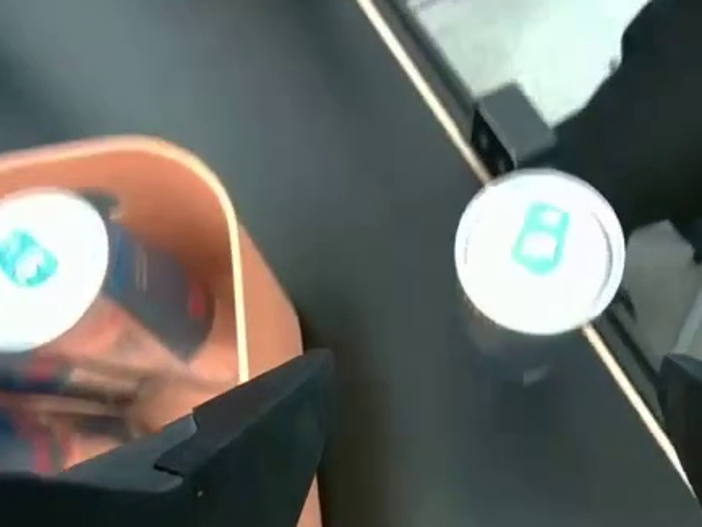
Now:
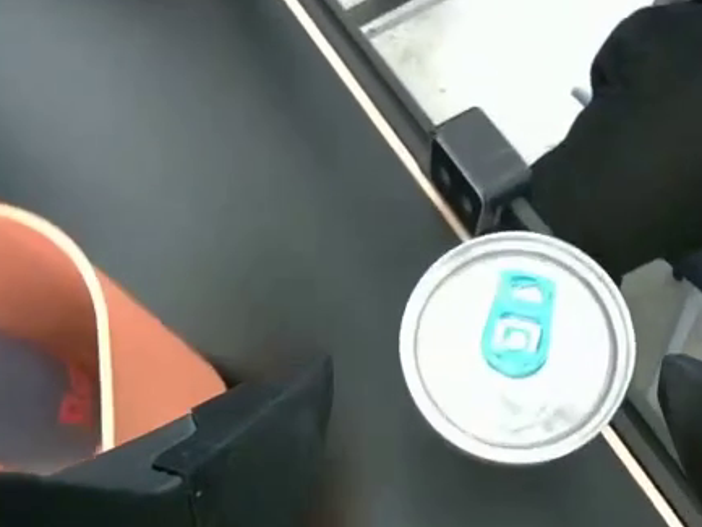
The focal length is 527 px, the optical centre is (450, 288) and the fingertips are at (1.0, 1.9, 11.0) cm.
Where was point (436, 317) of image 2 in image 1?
[481, 231]
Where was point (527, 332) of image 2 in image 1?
[548, 243]
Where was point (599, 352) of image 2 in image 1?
[599, 258]
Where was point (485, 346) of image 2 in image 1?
[516, 250]
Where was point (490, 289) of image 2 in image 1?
[522, 212]
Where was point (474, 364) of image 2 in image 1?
[508, 262]
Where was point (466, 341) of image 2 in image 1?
[502, 246]
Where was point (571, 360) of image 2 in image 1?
[579, 262]
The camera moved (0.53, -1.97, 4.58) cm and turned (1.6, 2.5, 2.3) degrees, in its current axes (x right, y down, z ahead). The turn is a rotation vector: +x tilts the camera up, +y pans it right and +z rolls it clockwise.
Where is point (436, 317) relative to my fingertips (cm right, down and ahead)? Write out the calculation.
In image 1: (481, 231)
Lens distortion: small
With the camera's turn undone = (481, 231) rotated by (-1.6, -2.5, -2.3) degrees = (456, 245)
Parallax in y = 245 - 317 = -72 px
Pixels from centre = 245 - 288 = -43 px
Depth = (focal length * move down - pixels from centre * move ahead) / parallax = (527 * (-1.97) - (-43) * 4.58) / (-72) = (-1038.19 - (-196.94)) / (-72) = -841.25 / (-72) = 11.7 cm
Right of the camera = (x - centre x) * depth / focal length = (436 - 450) * 11.7 / 527 = -0.3 cm
Down from the camera = (y - centre y) * depth / focal length = (317 - 288) * 11.7 / 527 = 0.6 cm
Offset = (right, down, depth) - fingertips = (-0.3, 0.6, 11.7) - (1.0, 1.9, 11.0) = (-1.3, -1.3, 0.7) cm
Would closing now pinch that exact spot? maybe
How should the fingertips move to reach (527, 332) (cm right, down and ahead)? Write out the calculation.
In image 1: (548, 243)
Lens distortion: small
With the camera's turn undone = (548, 243) rotated by (-1.6, -2.5, -2.3) degrees = (523, 255)
Parallax in y = 255 - 332 = -77 px
Pixels from centre = 255 - 288 = -33 px
Depth = (focal length * move down - pixels from centre * move ahead) / parallax = (527 * (-1.97) - (-33) * 4.58) / (-77) = (-1038.19 - (-151.14)) / (-77) = -887.05 / (-77) = 11.5 cm
Right of the camera = (x - centre x) * depth / focal length = (527 - 450) * 11.5 / 527 = 1.7 cm
Down from the camera = (y - centre y) * depth / focal length = (332 - 288) * 11.5 / 527 = 1.0 cm
Offset = (right, down, depth) - fingertips = (1.7, 1.0, 11.5) - (1.0, 1.9, 11.0) = (0.7, -0.9, 0.5) cm
Would closing now pinch that exact spot? maybe
